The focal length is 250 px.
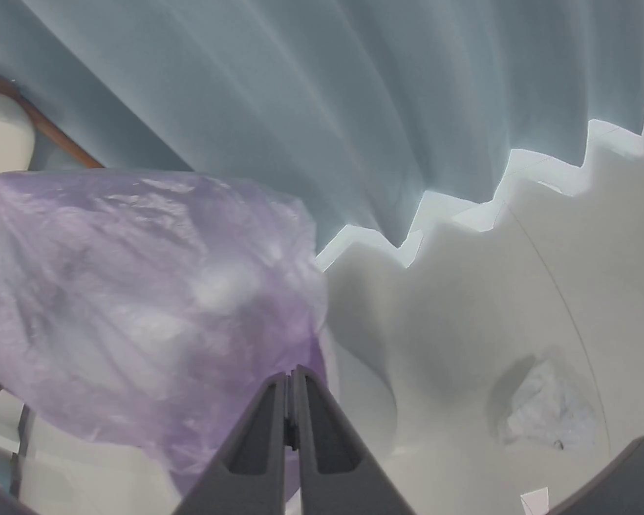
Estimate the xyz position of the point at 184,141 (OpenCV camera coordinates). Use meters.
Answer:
(-0.197, -0.168, 0.314)

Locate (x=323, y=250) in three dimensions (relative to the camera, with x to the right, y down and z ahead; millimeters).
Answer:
(4, -16, 557)

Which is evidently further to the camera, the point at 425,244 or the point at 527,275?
the point at 425,244

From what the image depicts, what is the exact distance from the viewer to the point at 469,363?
0.31 meters

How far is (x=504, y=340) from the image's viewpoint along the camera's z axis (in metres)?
0.30

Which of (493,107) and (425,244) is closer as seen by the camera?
(493,107)

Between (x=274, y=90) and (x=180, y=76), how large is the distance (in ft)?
0.47

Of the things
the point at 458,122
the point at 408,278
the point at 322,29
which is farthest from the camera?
the point at 408,278

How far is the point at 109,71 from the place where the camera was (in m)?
0.21

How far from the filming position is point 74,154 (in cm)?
28.7

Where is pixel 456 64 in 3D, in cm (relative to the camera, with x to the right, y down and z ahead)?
(15.5, -21.1, 22.2)

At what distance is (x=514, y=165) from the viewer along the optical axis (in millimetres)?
381

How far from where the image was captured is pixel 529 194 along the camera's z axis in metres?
0.38

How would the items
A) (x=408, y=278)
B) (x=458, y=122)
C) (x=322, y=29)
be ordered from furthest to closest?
1. (x=408, y=278)
2. (x=458, y=122)
3. (x=322, y=29)

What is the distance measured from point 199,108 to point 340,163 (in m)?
0.22

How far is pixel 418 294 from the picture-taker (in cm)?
41.0

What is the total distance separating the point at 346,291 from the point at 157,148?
0.45m

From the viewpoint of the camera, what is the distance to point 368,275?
482 mm

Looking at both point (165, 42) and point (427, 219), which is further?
point (427, 219)

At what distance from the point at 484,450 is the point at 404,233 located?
35.2cm

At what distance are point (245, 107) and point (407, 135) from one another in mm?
253

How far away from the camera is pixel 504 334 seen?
306 millimetres

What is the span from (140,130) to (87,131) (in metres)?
0.10
